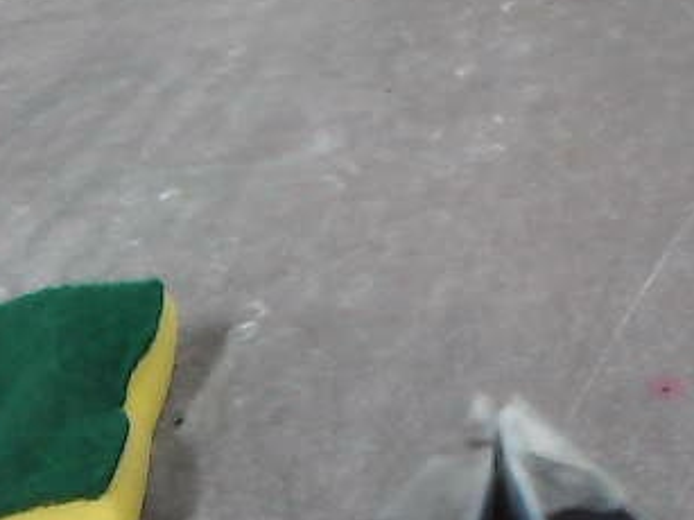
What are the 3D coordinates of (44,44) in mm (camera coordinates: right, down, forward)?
(-201, -146, 722)

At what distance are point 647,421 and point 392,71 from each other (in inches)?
11.91

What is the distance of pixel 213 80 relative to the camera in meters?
0.59

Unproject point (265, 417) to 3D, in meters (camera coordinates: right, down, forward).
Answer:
(-0.026, 0.051, 0.338)

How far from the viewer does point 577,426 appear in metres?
0.29

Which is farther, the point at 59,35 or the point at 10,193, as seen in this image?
the point at 59,35

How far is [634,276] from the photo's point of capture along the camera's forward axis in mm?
341

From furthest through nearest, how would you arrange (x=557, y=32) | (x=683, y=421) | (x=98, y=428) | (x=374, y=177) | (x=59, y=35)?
(x=59, y=35) > (x=557, y=32) > (x=374, y=177) > (x=98, y=428) > (x=683, y=421)

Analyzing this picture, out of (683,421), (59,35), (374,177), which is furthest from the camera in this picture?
(59,35)

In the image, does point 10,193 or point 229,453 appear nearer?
point 229,453

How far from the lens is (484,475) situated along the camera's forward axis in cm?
10.9

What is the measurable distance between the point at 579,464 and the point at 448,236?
0.14m

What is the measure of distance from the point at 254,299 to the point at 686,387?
17.2cm

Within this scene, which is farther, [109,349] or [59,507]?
[109,349]

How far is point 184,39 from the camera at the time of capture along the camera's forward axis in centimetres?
66.3

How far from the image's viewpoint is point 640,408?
29.1 centimetres

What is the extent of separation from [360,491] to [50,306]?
126 mm

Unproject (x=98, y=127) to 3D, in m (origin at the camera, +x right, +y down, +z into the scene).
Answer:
(-0.132, -0.072, 0.577)

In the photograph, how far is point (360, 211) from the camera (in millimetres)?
428

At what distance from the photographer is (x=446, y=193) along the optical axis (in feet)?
1.39

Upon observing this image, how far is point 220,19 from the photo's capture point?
68.1 centimetres

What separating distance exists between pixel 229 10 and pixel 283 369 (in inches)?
15.58

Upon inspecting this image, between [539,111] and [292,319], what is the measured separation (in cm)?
16.2
